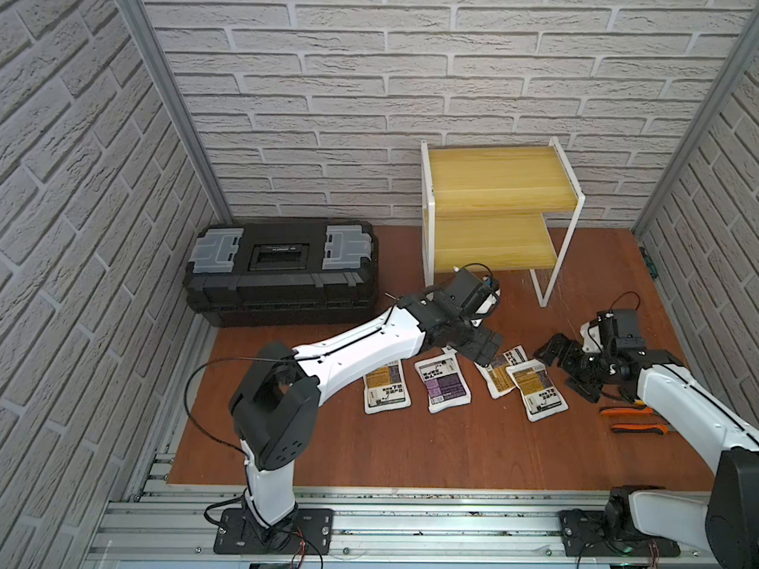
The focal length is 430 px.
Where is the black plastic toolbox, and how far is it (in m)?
(237, 273), 0.904 m
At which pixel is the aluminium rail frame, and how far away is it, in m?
(489, 536), 0.765 m
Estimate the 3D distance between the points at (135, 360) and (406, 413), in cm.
55.3
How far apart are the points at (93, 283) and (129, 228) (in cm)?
14.2
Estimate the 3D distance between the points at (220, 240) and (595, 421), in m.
0.900
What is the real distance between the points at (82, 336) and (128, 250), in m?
0.186
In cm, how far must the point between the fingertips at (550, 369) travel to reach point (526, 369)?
6.2
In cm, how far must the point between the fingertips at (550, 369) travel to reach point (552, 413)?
9.4
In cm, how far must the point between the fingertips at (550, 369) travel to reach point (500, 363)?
11.2
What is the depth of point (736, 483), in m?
0.424
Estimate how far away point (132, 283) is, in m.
0.828
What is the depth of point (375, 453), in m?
0.849
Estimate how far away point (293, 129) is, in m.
1.024
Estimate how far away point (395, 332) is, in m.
0.569
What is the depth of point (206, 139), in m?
1.040
